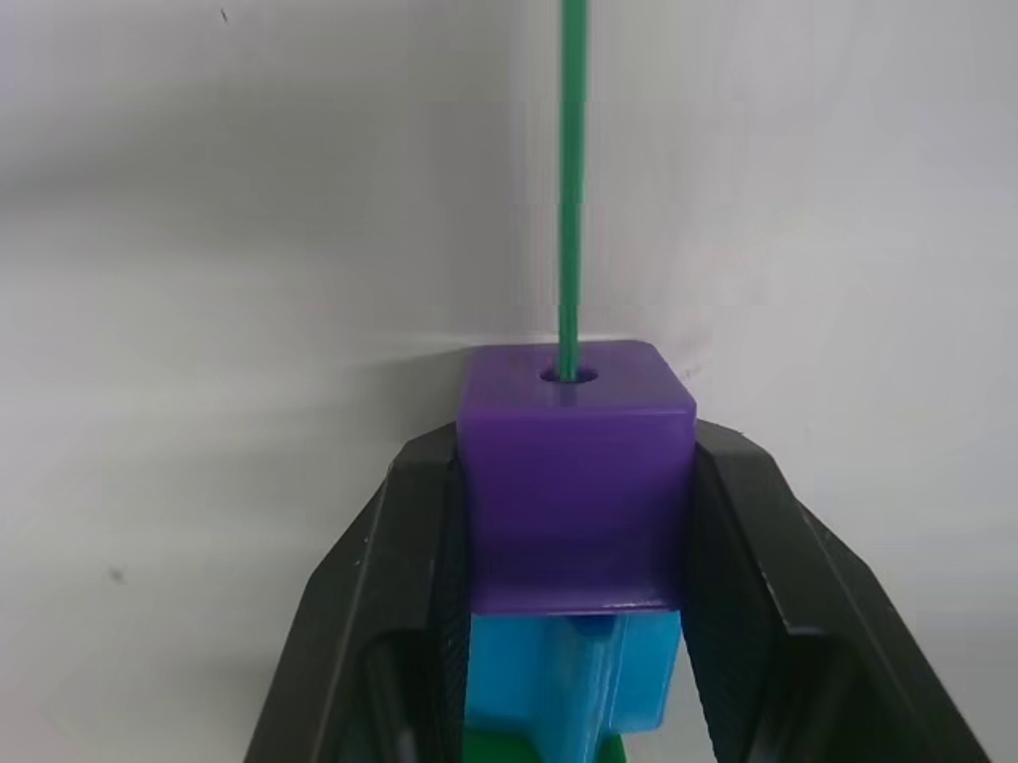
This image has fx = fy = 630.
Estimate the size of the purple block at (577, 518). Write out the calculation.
Real size ≈ 3.1 cm
Edges: (576, 384), (579, 613)
Size in the image = √((579 - 576)² + (613 - 384)²) = 229 px
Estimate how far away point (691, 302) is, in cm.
9.3
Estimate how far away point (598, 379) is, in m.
0.08
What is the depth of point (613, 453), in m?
0.07
